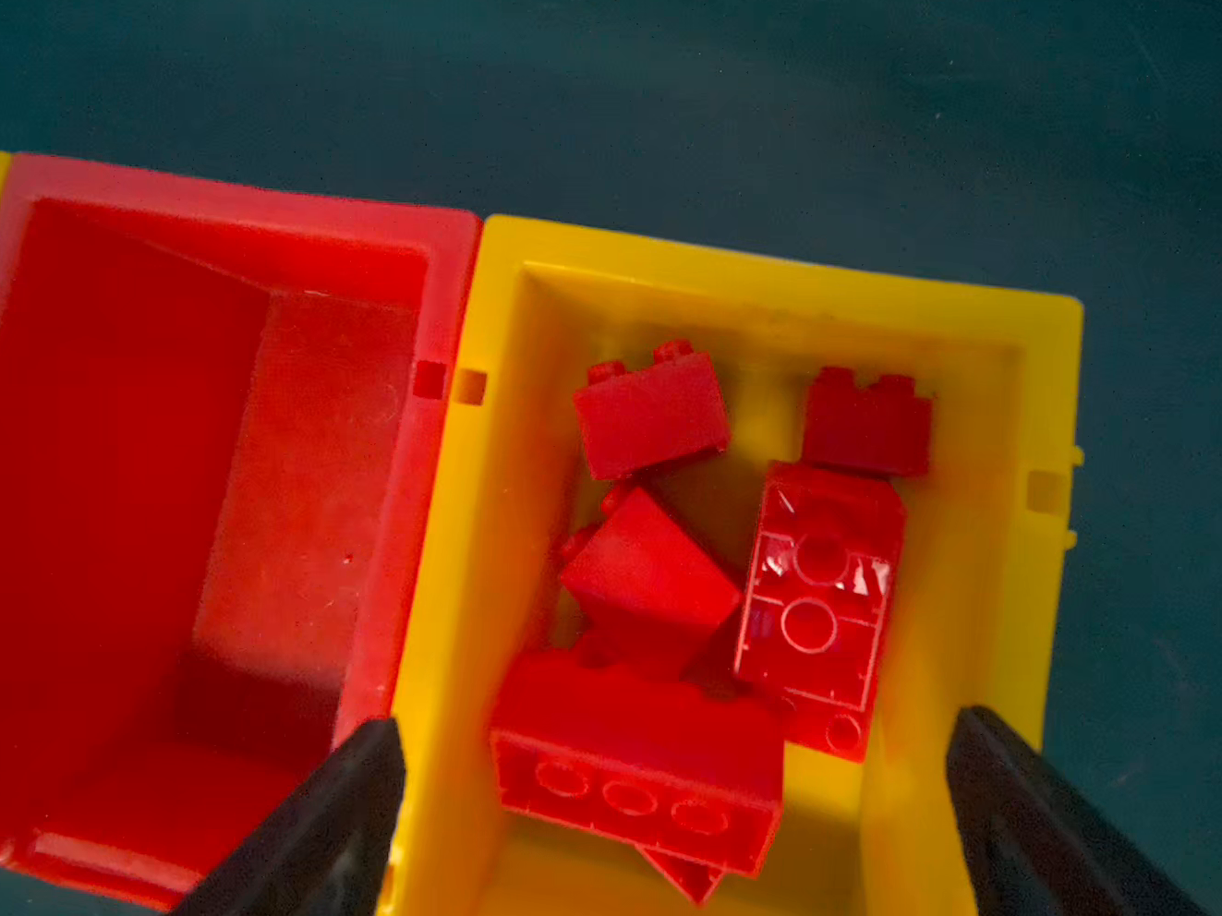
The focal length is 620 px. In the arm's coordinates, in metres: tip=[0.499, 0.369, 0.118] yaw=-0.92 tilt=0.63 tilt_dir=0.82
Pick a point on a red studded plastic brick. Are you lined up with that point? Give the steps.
Red studded plastic brick: at (627, 758)
Spot straight below the gripper: (672, 667)
Error right in the image ≈ -0.008 m
Error up in the image ≈ -0.013 m
Image right, in the arm's axes = (cos(yaw), sin(yaw)) = (cos(-0.92), sin(-0.92)) = (0.606, -0.796)
Image up, in the arm's axes = (-sin(yaw), cos(yaw)) = (0.796, 0.606)
Move = error right · image right + error up · image up = -0.008 · (0.606, -0.796) + (-0.013) · (0.796, 0.606) = (-0.015, -0.002) m
Goal = tip + move = (0.499, 0.369) + (-0.015, -0.002) = (0.484, 0.367) m
Length of the move = √((-0.015)² + (-0.002)²) = 0.015 m
Lined up (within 0.02 m)? 0.015 < 0.02, so yes
